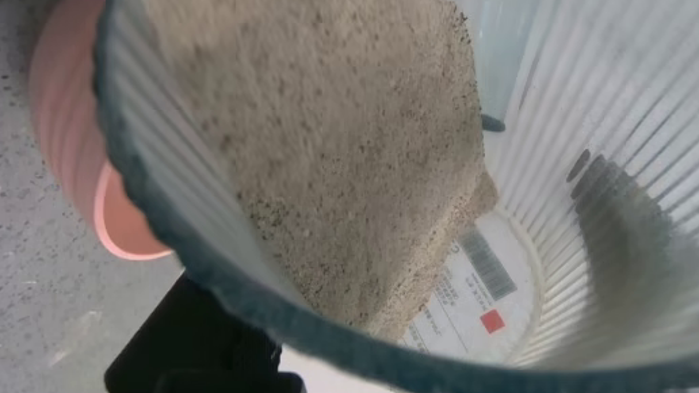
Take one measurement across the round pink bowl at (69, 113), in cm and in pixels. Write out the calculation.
Actual size ≈ 9.3 cm
Edges: (55, 7), (119, 256)
Size in the image = sqrt((119 - 55)^2 + (256 - 7)^2) = 257 px
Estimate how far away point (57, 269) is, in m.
0.27
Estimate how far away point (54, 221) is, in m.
0.24
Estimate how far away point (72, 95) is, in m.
0.13
